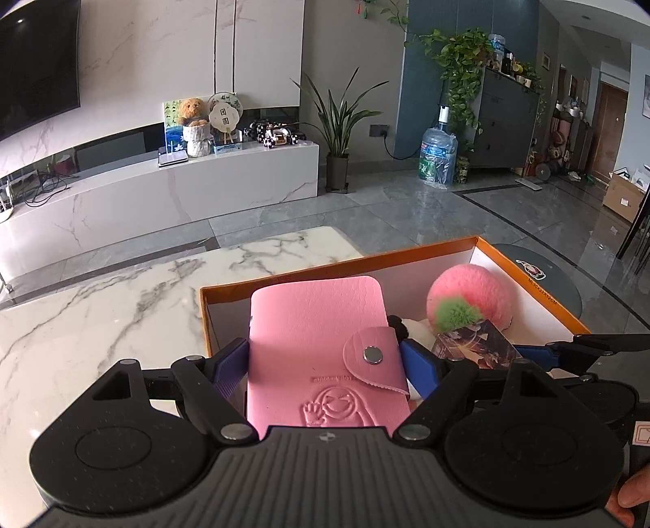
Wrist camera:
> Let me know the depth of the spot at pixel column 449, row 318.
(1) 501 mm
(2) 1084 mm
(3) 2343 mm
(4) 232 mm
(4) 232 mm
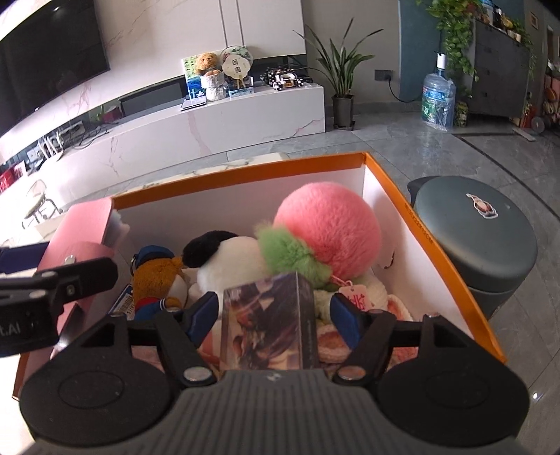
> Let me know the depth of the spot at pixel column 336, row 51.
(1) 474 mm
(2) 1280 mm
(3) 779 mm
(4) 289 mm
(2) 1280 mm
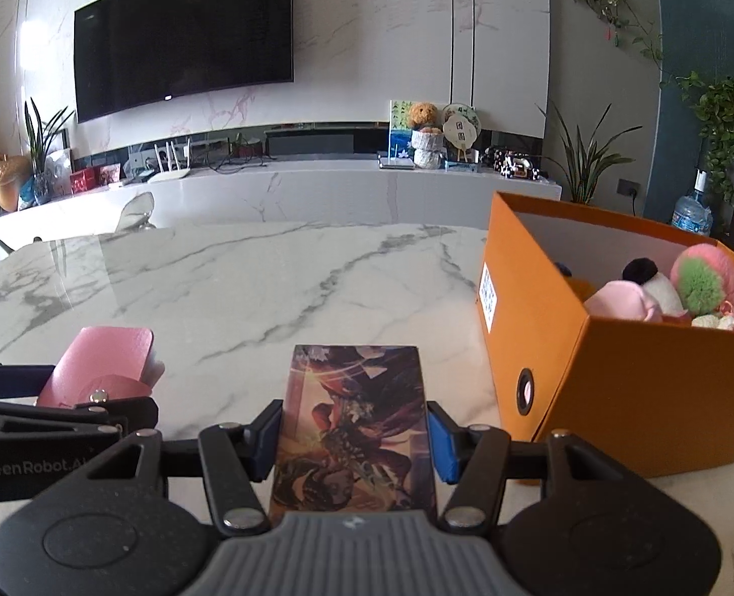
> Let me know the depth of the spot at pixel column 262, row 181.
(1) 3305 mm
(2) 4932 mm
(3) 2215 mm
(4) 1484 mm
(4) 1484 mm
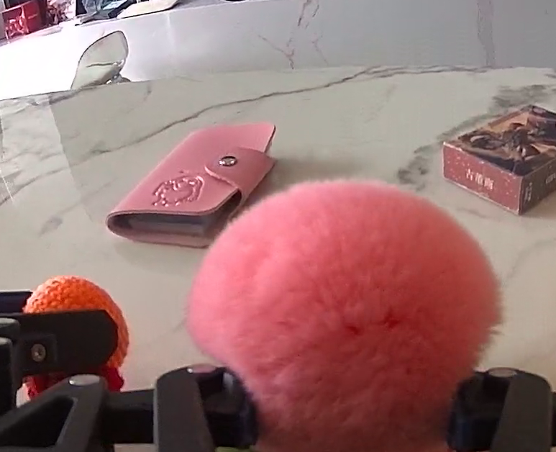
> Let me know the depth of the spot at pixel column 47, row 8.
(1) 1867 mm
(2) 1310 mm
(1) 1867 mm
